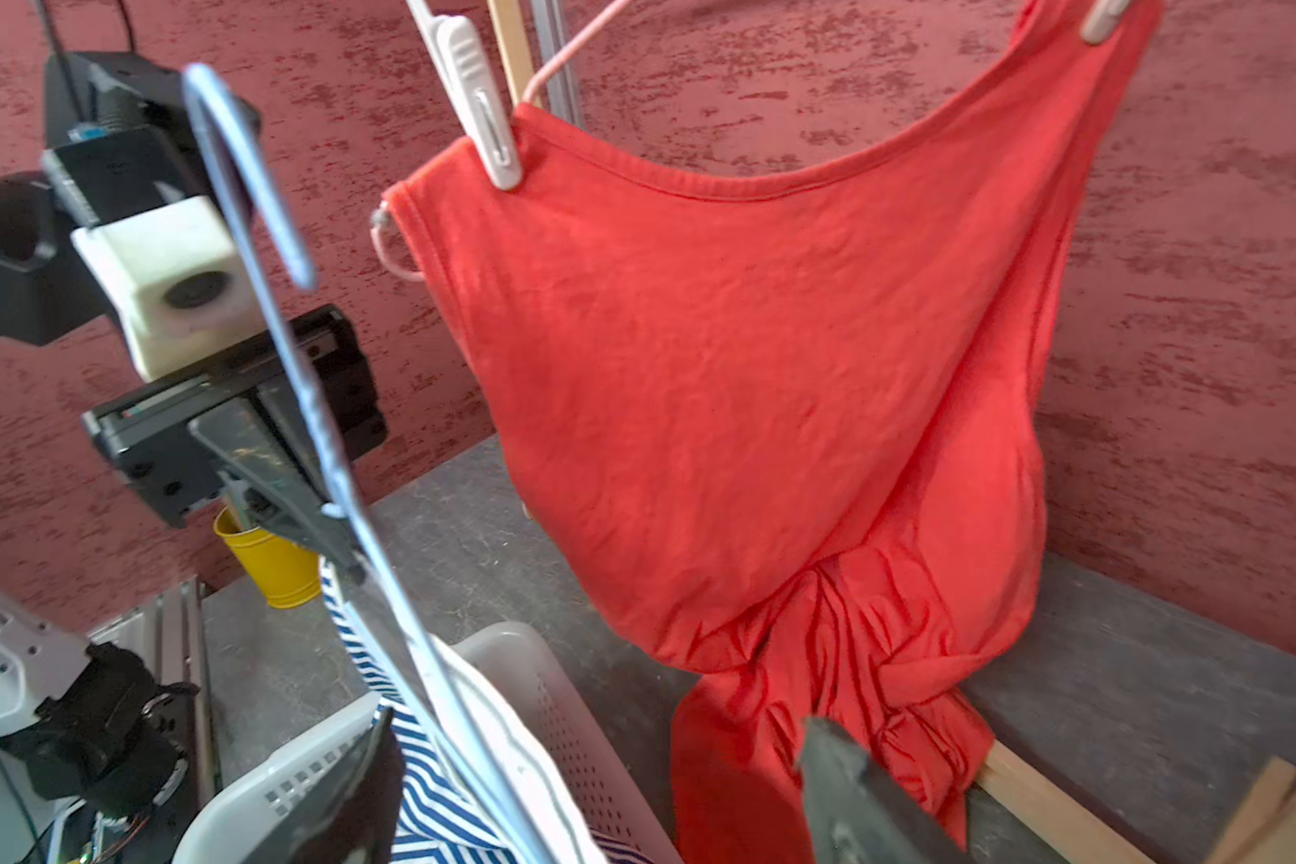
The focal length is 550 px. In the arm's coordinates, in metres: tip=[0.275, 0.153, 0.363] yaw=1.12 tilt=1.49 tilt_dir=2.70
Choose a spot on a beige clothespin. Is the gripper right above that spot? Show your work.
Beige clothespin: at (1105, 6)
Where the gripper would land: below the picture
Error right in the picture ~ 0.261 m
Error up in the picture ~ 0.272 m
Picture right, in the arm's axes = (cos(yaw), sin(yaw)) = (cos(1.12), sin(1.12)) = (0.436, 0.900)
Picture up, in the arm's axes = (-sin(yaw), cos(yaw)) = (-0.900, 0.436)
Move = error right * picture right + error up * picture up = 0.261 * (0.436, 0.900) + 0.272 * (-0.900, 0.436) = (-0.131, 0.353) m
Goal = tip + move = (0.275, 0.153) + (-0.131, 0.353) = (0.144, 0.506) m
Distance to move = sqrt((-0.131)**2 + 0.353**2) = 0.377 m
Lined up (within 0.02 m)? 0.377 >= 0.02, so no
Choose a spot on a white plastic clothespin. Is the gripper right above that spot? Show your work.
White plastic clothespin: at (480, 97)
Where the gripper would land: below the picture
Error right in the picture ~ -0.030 m
Error up in the picture ~ 0.191 m
Picture right, in the arm's axes = (cos(yaw), sin(yaw)) = (cos(1.12), sin(1.12)) = (0.436, 0.900)
Picture up, in the arm's axes = (-sin(yaw), cos(yaw)) = (-0.900, 0.436)
Move = error right * picture right + error up * picture up = -0.030 * (0.436, 0.900) + 0.191 * (-0.900, 0.436) = (-0.185, 0.056) m
Goal = tip + move = (0.275, 0.153) + (-0.185, 0.056) = (0.090, 0.209) m
Distance to move = sqrt((-0.185)**2 + 0.056**2) = 0.193 m
Lined up (within 0.02 m)? 0.193 >= 0.02, so no
